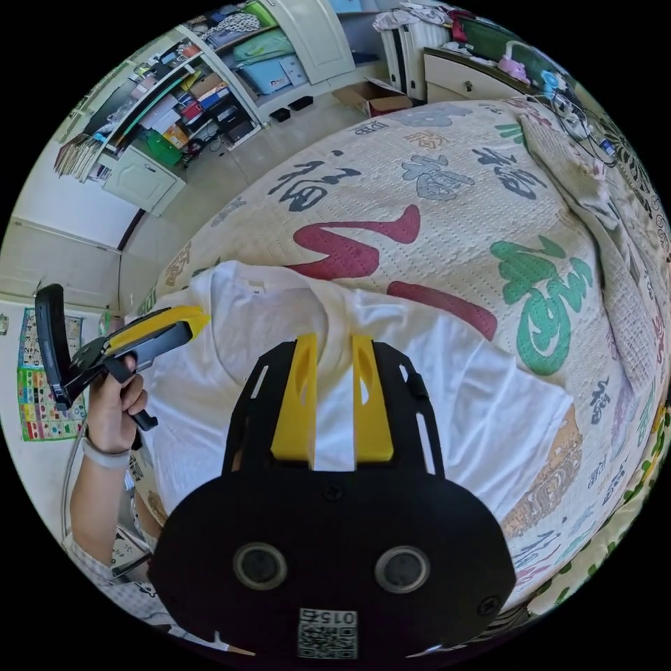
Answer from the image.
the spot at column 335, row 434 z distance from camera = 16 centimeters
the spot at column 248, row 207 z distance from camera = 23 centimeters
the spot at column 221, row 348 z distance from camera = 21 centimeters
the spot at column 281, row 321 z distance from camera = 19 centimeters
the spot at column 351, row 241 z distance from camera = 18 centimeters
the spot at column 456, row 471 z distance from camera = 14 centimeters
